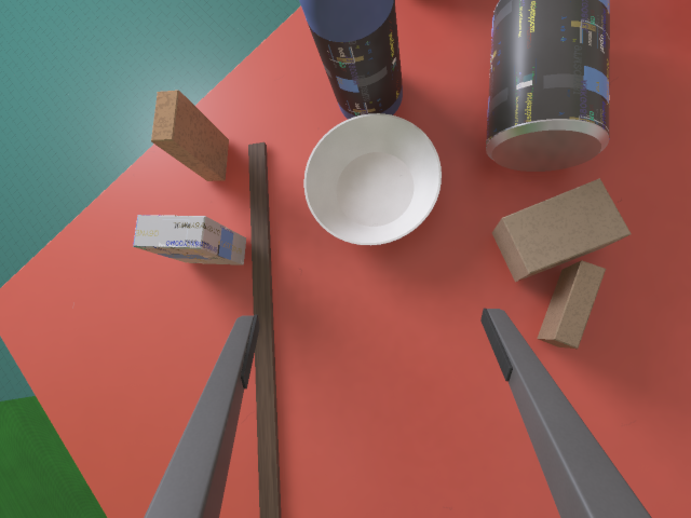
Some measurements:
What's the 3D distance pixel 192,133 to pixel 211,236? 3 inches.
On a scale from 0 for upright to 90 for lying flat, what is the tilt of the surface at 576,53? 78 deg.
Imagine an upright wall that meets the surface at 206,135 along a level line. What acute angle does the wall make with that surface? 0 deg.
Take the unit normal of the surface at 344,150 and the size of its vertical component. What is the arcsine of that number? 41 deg.
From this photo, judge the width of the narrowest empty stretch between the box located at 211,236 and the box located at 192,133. 2 inches.
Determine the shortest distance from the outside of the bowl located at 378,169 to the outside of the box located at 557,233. 2 inches.
